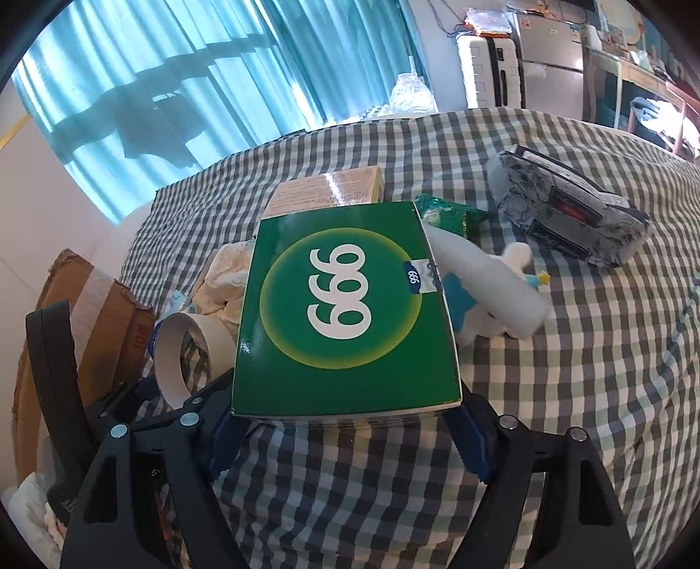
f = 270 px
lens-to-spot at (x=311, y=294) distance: 0.096 metres.
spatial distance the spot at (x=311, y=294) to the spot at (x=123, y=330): 0.260 metres.
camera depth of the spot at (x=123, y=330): 0.212 metres.
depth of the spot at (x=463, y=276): 0.116 metres.
